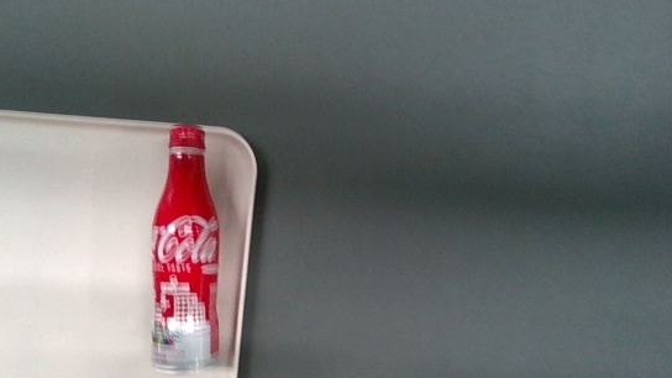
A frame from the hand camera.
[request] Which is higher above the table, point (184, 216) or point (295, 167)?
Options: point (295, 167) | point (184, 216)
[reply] point (184, 216)
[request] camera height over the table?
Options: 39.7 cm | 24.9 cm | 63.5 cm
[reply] 39.7 cm
